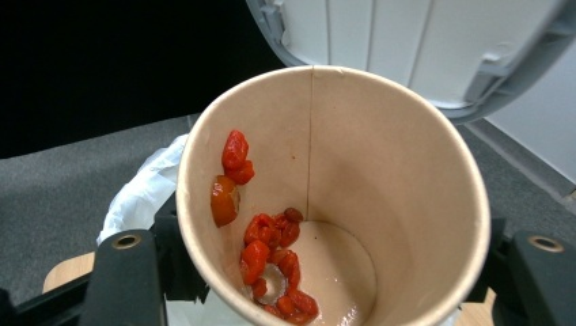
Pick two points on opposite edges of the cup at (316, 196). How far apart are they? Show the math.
Actual size ≈ 7.3 cm
Endpoints: (178, 196), (487, 196)
Size in the image = 487 - 178 = 309 px
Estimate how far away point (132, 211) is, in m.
0.187
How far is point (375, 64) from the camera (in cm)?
21.3
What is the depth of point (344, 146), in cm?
12.7
